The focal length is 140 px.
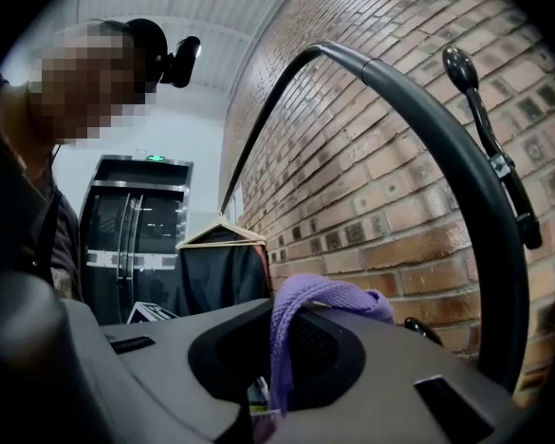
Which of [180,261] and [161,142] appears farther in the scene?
[161,142]

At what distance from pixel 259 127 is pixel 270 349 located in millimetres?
421

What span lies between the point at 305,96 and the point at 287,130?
0.562 feet

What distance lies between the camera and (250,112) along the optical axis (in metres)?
1.18

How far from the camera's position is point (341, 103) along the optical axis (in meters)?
0.34

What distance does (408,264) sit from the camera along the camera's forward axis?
0.678ft

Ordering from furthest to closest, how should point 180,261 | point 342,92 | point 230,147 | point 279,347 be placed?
point 230,147, point 180,261, point 342,92, point 279,347

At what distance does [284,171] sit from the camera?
23.99 inches

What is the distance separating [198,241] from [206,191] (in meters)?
2.08

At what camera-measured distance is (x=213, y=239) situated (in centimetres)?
70.6

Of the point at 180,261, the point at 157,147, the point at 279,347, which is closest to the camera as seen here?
the point at 279,347

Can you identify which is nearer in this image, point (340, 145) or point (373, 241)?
point (373, 241)

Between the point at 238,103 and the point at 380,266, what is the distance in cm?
276.4

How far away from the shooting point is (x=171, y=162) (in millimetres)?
2257

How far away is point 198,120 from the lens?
2801mm

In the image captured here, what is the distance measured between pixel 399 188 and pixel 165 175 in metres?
3.21

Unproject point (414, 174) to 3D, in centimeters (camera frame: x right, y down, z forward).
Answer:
(26.0, -9.2, 20.2)

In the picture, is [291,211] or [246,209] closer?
[291,211]

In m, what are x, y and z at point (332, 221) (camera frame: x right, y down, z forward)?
(0.151, -0.001, 0.378)

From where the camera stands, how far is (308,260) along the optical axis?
450 mm

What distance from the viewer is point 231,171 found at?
157.6 centimetres

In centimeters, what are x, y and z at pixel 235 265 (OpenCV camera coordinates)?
(-20.1, 20.7, 66.1)

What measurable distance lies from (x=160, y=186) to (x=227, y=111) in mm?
2675
